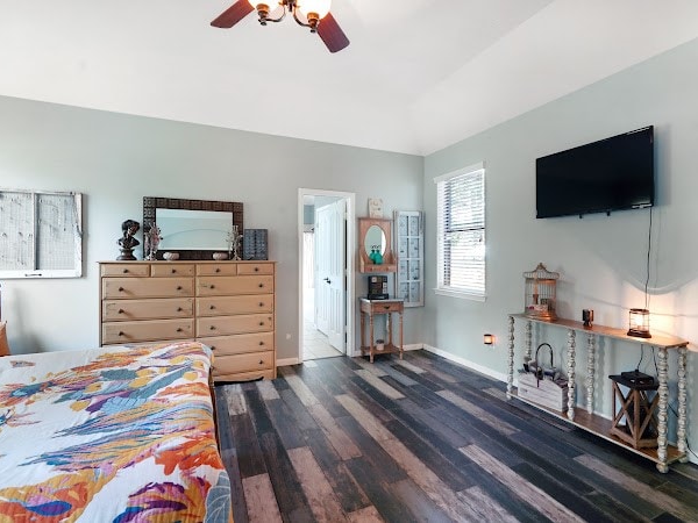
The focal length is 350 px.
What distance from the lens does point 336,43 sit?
86.4 inches

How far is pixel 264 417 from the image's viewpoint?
2.98 m

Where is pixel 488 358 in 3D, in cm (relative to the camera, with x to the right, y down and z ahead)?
(159, 111, 400)

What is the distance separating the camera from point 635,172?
2589 mm

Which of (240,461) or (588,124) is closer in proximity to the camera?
(240,461)

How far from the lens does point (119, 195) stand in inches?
144

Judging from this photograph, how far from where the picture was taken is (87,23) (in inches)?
110

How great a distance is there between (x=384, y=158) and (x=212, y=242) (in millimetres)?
2553

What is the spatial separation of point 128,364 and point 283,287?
2509 mm

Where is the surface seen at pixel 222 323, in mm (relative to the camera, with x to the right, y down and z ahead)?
(-1328, 654, 3670)

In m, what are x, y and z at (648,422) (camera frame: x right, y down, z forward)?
(2.07, 1.11, 2.42)

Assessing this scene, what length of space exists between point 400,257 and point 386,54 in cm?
257

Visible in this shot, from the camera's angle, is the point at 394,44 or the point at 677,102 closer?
the point at 677,102

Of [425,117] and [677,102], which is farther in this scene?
[425,117]

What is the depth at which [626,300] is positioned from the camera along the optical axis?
8.98ft

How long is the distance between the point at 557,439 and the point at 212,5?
4156mm

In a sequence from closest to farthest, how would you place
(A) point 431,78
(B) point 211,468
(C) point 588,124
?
1. (B) point 211,468
2. (C) point 588,124
3. (A) point 431,78

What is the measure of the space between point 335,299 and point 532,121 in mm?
3312

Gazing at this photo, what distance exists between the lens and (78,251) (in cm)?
351

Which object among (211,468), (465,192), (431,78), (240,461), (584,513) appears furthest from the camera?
(465,192)

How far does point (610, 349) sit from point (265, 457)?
2809mm

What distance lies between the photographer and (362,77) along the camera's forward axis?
3658mm

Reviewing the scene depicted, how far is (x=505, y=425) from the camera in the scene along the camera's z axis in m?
2.85
